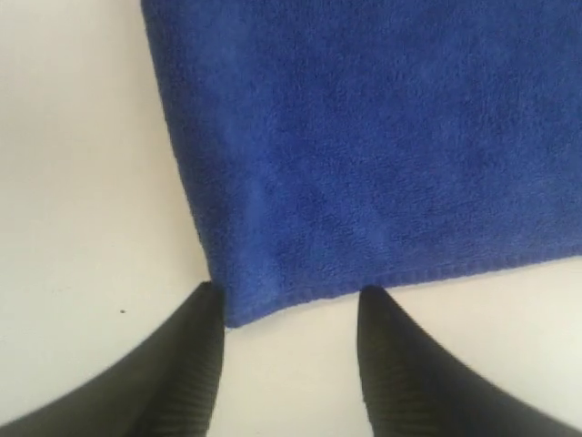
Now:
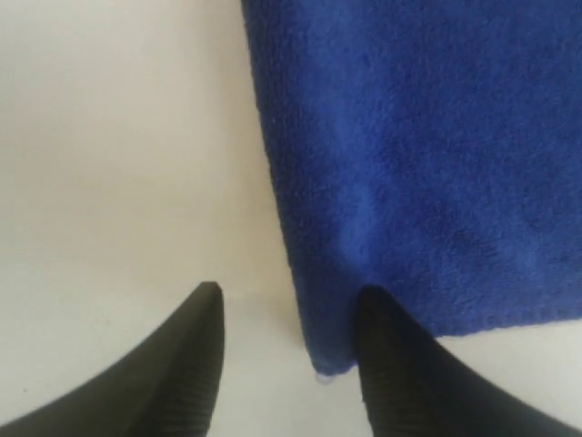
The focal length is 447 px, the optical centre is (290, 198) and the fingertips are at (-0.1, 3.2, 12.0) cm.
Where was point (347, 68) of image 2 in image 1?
[235, 92]
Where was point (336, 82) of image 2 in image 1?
[225, 102]
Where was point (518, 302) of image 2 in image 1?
[371, 270]
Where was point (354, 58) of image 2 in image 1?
[241, 84]
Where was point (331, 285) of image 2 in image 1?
[231, 254]
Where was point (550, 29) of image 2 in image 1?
[391, 64]
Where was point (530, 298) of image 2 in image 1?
[379, 266]
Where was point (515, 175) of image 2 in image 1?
[367, 173]
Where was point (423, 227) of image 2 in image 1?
[300, 213]
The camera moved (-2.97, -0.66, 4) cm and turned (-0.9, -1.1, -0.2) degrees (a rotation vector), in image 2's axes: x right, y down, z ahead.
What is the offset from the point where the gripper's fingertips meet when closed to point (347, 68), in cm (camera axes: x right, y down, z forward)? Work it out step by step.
Match in image 1: (235, 92)
Lens distortion: small
Without the rotation = (235, 92) rotated by (0.9, 1.1, 0.2) degrees = (244, 85)
Disparity in x = 244 - 347 = -103 px
Pixels from centre = 244 - 290 = -46 px
Depth = (focal length * move right - pixels from centre * move ahead) / disparity = (447 * (-2.97) - (-46) * 4) / (-103) = (-1327.59 - (-184)) / (-103) = -1143.59 / (-103) = 11.1 cm
Right of the camera = (x - centre x) * depth / focal length = (347 - 290) * 11.1 / 447 = 1.4 cm
Down from the camera = (y - centre y) * depth / focal length = (68 - 198) * 11.1 / 447 = -3.2 cm
Offset = (right, down, depth) - fingertips = (1.4, -3.2, 11.1) - (-0.1, 3.2, 12.0) = (1.5, -6.4, -0.9) cm
Between the fingers? no
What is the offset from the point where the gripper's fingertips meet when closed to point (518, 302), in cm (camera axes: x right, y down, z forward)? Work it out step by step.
Match in image 1: (371, 270)
Lens distortion: small
Without the rotation = (371, 270) rotated by (0.9, 1.1, 0.2) degrees = (379, 263)
Disparity in x = 379 - 518 = -139 px
Pixels from centre = 379 - 290 = 89 px
Depth = (focal length * move right - pixels from centre * move ahead) / disparity = (447 * (-2.97) - 89 * 4) / (-139) = (-1327.59 - 356) / (-139) = -1683.59 / (-139) = 12.1 cm
Right of the camera = (x - centre x) * depth / focal length = (518 - 290) * 12.1 / 447 = 6.2 cm
Down from the camera = (y - centre y) * depth / focal length = (302 - 198) * 12.1 / 447 = 2.8 cm
Offset = (right, down, depth) - fingertips = (6.2, 2.8, 12.1) - (-0.1, 3.2, 12.0) = (6.3, -0.4, 0.1) cm
Between the fingers? no
